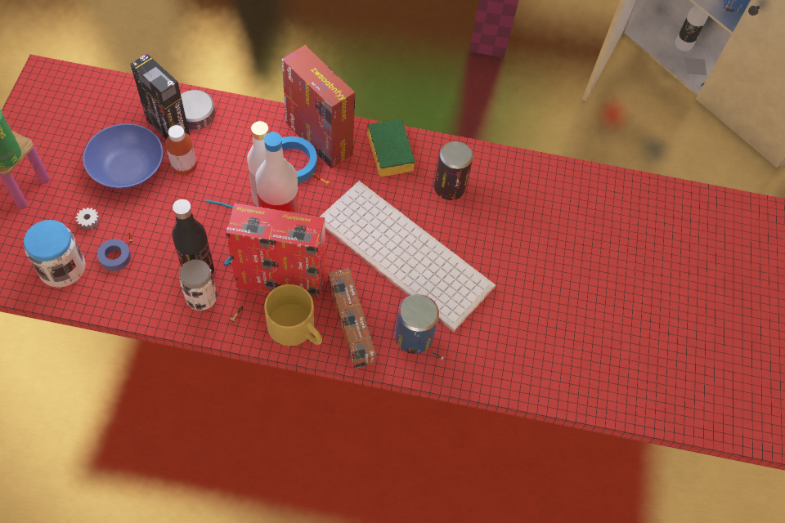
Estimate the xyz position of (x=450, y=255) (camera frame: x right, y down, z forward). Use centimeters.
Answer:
(11.4, -1.2, 177.4)

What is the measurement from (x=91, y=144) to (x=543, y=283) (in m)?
0.952

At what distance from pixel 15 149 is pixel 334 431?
1.046 metres

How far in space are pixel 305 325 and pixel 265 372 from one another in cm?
75.6

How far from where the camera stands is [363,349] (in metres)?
1.638

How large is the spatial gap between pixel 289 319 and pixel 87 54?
154.7 cm

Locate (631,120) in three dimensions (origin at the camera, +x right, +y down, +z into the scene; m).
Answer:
(0.751, -0.443, 2.821)

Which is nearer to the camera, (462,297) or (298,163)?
(462,297)

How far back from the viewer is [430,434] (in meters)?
2.288

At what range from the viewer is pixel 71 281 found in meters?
1.698

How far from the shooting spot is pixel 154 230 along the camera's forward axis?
178.0cm

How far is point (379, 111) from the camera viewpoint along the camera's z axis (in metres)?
2.776

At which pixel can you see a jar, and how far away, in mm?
(54, 253), 1613 mm

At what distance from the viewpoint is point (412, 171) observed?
6.178 ft

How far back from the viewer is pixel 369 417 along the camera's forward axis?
7.541 ft

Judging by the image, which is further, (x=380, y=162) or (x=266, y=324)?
(x=380, y=162)

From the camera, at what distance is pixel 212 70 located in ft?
9.226

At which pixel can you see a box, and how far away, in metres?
(276,249), 1.573 metres

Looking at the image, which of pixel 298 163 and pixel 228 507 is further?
pixel 228 507
